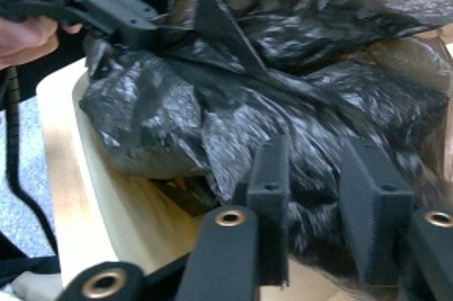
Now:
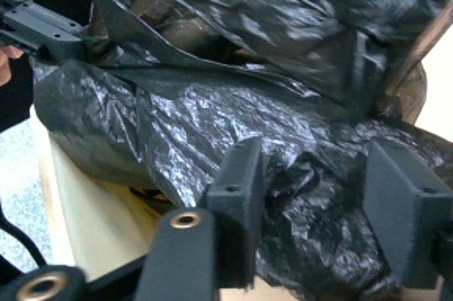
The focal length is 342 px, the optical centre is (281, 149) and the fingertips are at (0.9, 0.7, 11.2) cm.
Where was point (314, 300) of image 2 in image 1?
[327, 264]
